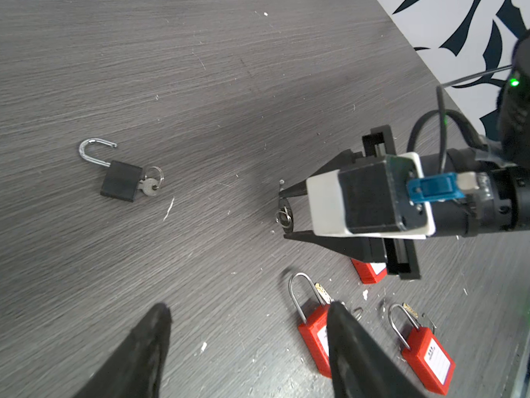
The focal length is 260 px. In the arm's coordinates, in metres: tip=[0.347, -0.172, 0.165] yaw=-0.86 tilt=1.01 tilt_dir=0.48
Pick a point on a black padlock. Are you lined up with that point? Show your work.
Black padlock: at (126, 179)
Where the gripper would land if it went straight down: (179, 322)
Offset right in the picture ≈ -0.063 m
Offset up in the picture ≈ 0.109 m
Picture right, in the arm's axes = (cos(yaw), sin(yaw)) = (cos(-0.86), sin(-0.86)) = (0.652, -0.758)
Picture up, in the arm's axes = (-sin(yaw), cos(yaw)) = (0.758, 0.652)
Move = offset right × picture right + offset up × picture up = -0.063 × (0.652, -0.758) + 0.109 × (0.758, 0.652) = (0.042, 0.119) m
New position = tip + move = (0.347, -0.172) + (0.042, 0.119) = (0.389, -0.053) m
Length of the move = √(0.042² + 0.119²) = 0.126 m
Lined up (within 0.02 m)? 0.126 ≥ 0.02, so no
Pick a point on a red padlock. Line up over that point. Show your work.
Red padlock: at (427, 357)
Where the gripper would land if it went straight down: (179, 322)
Offset right in the picture ≈ 0.263 m
Offset up in the picture ≈ -0.034 m
Picture right, in the arm's axes = (cos(yaw), sin(yaw)) = (cos(-0.86), sin(-0.86)) = (0.652, -0.758)
Picture up, in the arm's axes = (-sin(yaw), cos(yaw)) = (0.758, 0.652)
Move = offset right × picture right + offset up × picture up = 0.263 × (0.652, -0.758) + (-0.034) × (0.758, 0.652) = (0.146, -0.222) m
New position = tip + move = (0.347, -0.172) + (0.146, -0.222) = (0.493, -0.394) m
Length of the move = √(0.146² + (-0.222)²) = 0.266 m
Lined up before the move (within 0.02 m)? 0.266 ≥ 0.02, so no
